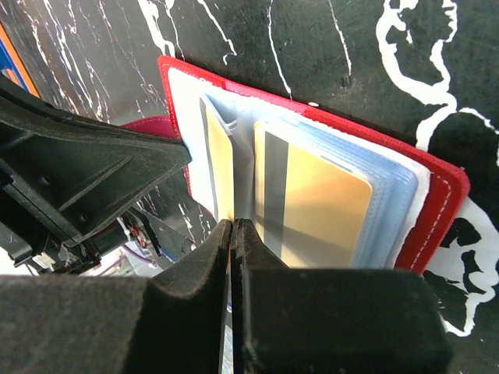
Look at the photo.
distance gripper fingertips→the gold card at column 313, row 204? A rough figure will do. 0.05 m.
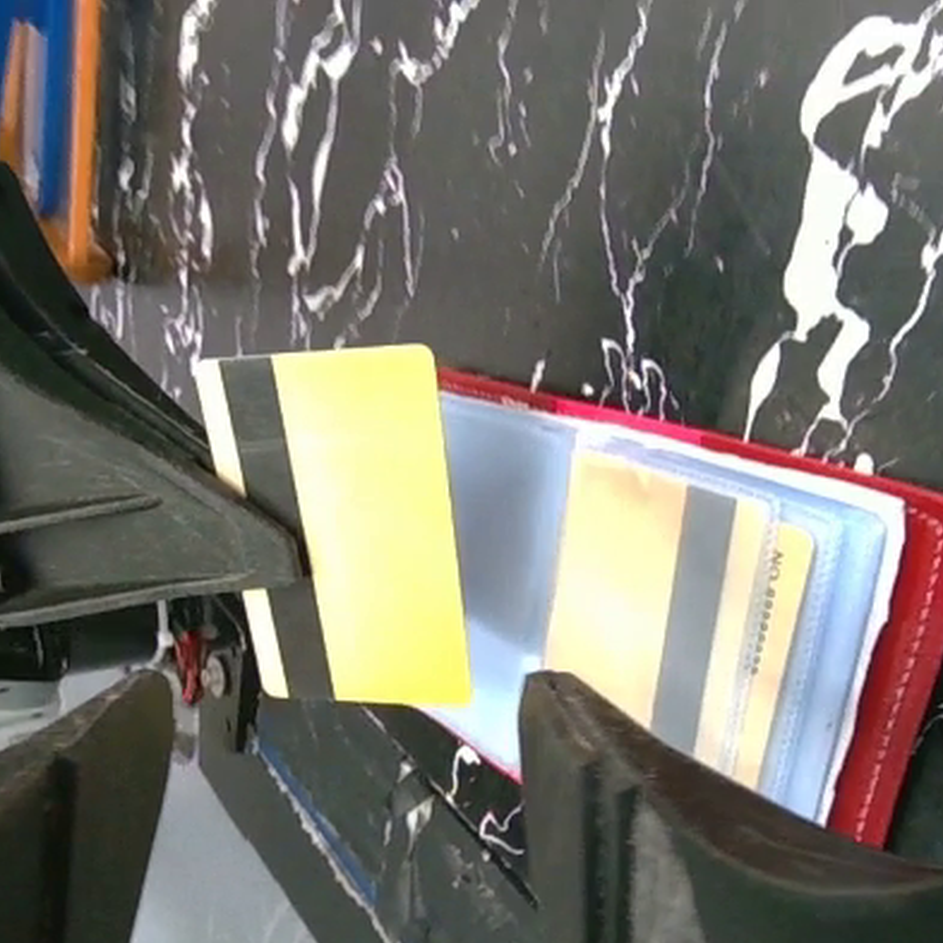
distance gripper fingertips→the tan credit card at column 327, row 440? A rough figure will do. 0.07 m.
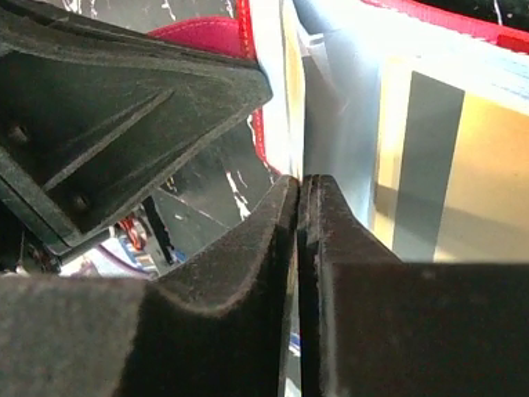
distance gripper fingertips→the gold credit card at column 485, row 177? A rough figure will do. 0.05 m.
